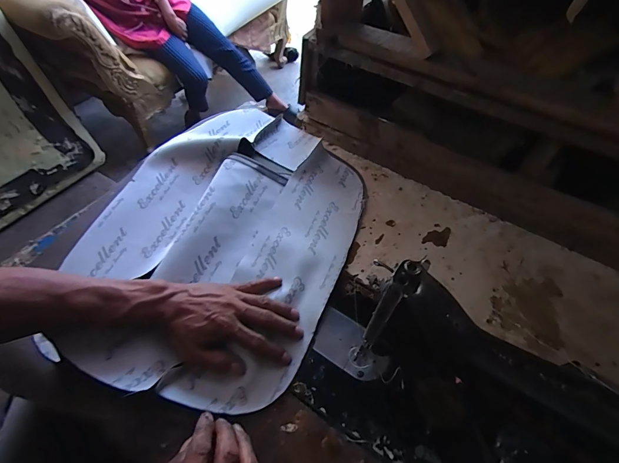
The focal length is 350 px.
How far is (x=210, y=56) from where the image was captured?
174.3cm

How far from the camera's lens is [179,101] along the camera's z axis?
2008 mm

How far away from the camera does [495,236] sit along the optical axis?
0.57 meters

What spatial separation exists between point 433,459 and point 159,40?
1825 millimetres

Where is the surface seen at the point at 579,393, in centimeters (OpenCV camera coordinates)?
(20.0, 12.1, 25.8)

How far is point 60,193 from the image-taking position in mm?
1417

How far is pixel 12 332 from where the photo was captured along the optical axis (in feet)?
1.18

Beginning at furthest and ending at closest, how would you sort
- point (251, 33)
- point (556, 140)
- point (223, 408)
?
point (251, 33)
point (556, 140)
point (223, 408)

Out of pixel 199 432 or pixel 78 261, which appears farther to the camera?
pixel 78 261

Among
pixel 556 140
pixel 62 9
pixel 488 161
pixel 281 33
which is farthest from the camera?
pixel 281 33

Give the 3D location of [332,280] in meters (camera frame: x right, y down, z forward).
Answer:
(0.032, 0.070, 0.497)

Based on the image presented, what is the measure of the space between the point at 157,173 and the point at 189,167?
54mm

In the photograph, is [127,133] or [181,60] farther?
[127,133]

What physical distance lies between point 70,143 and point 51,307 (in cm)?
134.8

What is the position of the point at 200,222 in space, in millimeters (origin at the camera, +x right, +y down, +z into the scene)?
(-165, -14, 529)

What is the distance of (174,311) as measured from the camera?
0.42 m

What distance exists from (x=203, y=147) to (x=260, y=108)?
18.5cm

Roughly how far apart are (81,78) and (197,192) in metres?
1.44

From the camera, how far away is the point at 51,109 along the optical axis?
133.9 centimetres

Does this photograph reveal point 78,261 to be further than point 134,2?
No

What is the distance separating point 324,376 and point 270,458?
10.5 centimetres

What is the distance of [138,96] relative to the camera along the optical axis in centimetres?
153.1

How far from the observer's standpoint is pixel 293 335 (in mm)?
445
